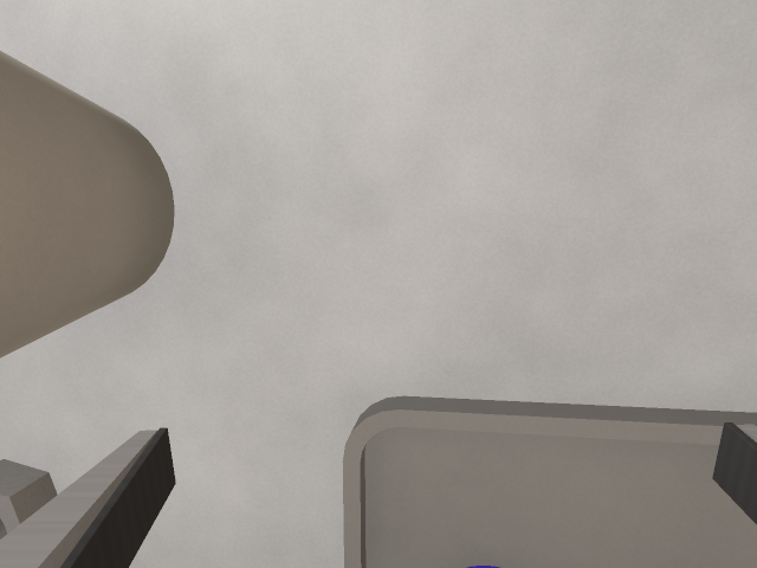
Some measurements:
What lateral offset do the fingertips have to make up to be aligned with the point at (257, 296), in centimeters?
Left: 5.0 centimeters
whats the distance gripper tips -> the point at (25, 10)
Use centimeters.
18.4 centimeters
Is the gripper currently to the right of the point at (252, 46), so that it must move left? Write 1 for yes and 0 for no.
1
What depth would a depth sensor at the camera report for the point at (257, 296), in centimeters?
16.3 centimeters
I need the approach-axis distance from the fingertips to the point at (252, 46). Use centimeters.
8.9 centimeters
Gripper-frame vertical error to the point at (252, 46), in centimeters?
Up: 7.8 centimeters
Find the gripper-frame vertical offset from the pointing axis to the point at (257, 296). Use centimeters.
Up: 0.4 centimeters
